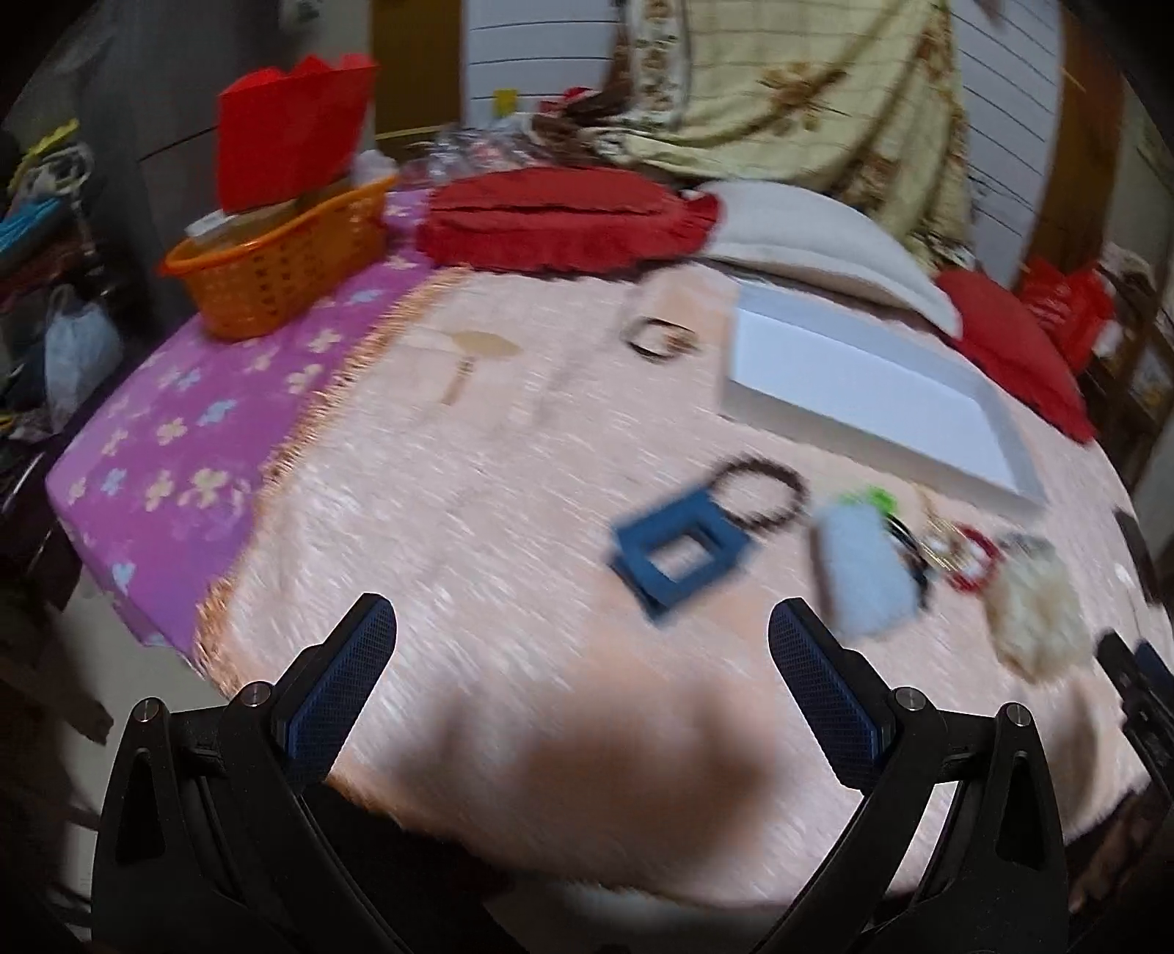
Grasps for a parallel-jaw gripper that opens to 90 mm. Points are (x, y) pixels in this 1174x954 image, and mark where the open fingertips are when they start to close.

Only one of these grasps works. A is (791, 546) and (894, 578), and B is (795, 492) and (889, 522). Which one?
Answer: A

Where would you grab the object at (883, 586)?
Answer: [[812, 518], [897, 636]]

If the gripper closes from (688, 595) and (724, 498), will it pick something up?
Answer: No

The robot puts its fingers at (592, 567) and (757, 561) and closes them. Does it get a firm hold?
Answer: Yes

